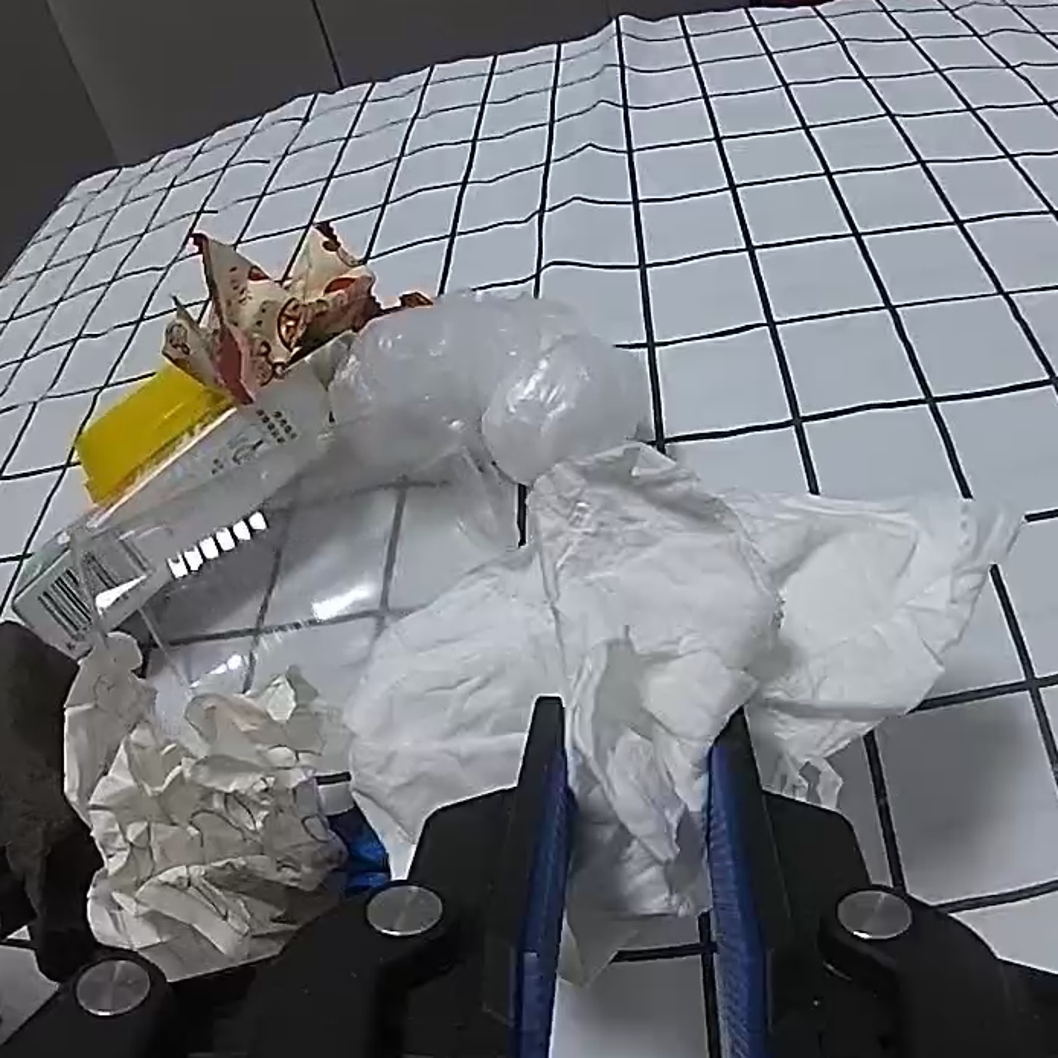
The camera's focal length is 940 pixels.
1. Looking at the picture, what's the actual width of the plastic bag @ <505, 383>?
Probably around 4.2 centimetres.
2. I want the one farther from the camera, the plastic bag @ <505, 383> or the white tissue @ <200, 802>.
It's the plastic bag.
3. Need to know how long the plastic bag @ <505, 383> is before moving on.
close to 8.2 centimetres
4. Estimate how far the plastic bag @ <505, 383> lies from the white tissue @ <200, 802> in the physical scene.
About 12.5 centimetres, straight-line.
